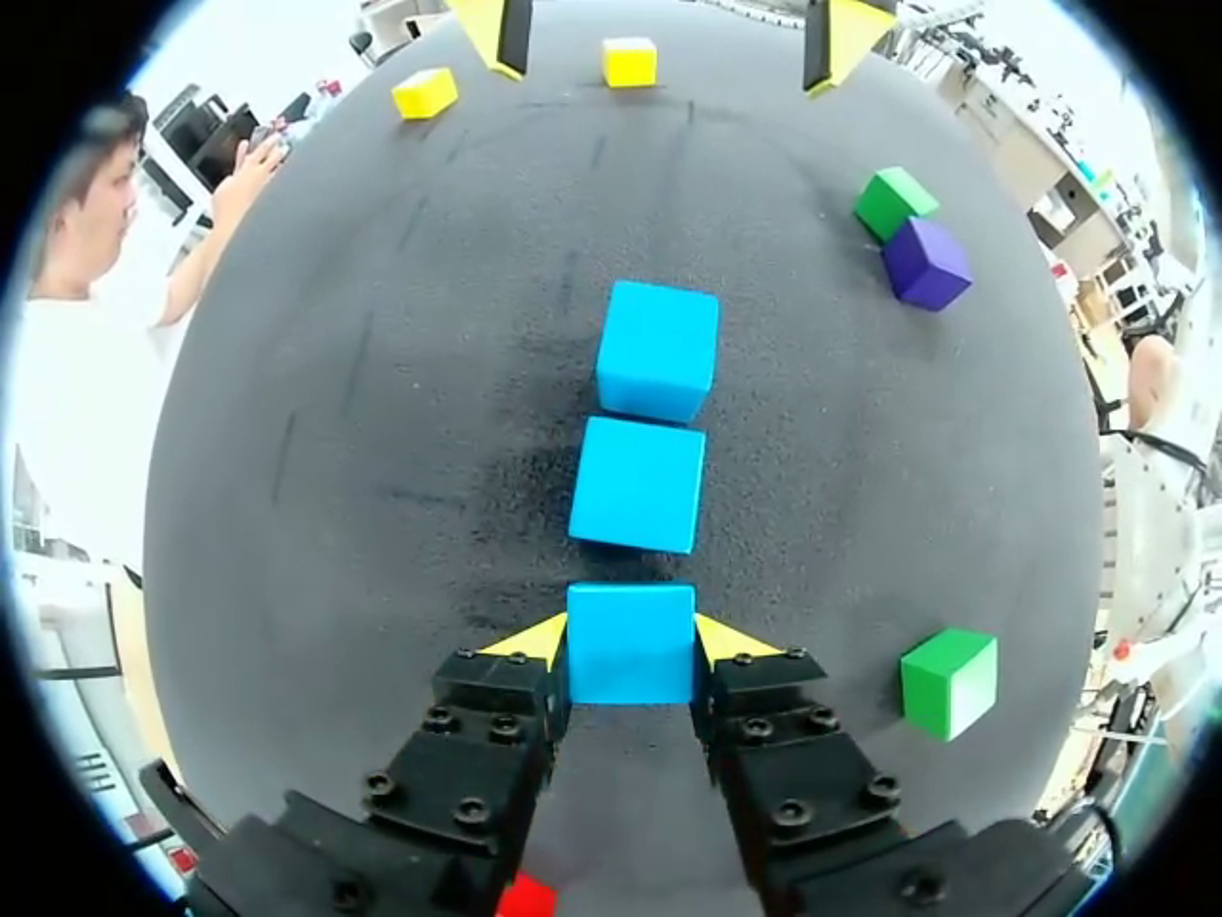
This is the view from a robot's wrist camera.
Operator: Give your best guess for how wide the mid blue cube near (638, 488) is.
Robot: Best guess: 30 millimetres.
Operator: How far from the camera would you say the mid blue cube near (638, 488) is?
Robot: Somewhere near 97 millimetres.
